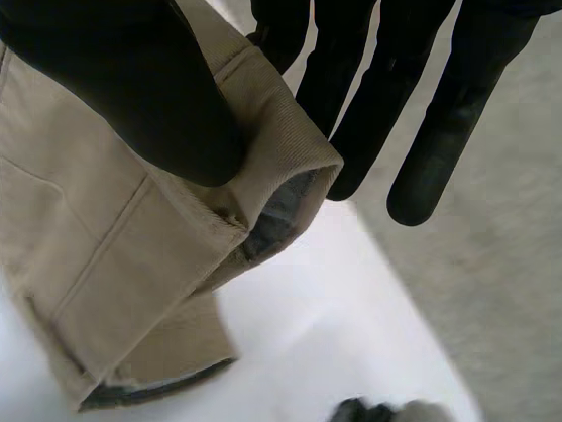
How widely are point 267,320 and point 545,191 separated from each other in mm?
433

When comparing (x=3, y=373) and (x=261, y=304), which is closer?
(x=3, y=373)

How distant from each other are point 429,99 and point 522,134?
14.4 centimetres

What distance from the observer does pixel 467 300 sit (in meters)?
0.63

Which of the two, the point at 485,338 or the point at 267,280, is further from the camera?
the point at 485,338

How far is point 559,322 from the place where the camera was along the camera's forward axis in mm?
562

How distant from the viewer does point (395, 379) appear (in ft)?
1.71

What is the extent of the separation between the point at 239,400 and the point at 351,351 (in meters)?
0.19

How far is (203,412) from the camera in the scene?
31.8 centimetres

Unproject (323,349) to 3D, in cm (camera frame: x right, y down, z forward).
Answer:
(4.9, 16.0, 45.5)

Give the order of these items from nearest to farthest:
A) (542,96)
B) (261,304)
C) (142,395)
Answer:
(142,395) → (261,304) → (542,96)

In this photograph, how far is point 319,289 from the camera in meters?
0.51

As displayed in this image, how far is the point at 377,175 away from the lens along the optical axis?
686mm

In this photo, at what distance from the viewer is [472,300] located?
2.057 ft

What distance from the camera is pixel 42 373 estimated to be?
0.26 m

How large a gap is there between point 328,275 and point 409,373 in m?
0.18

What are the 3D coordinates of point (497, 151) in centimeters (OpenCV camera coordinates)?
(32.0, -8.7, 57.6)
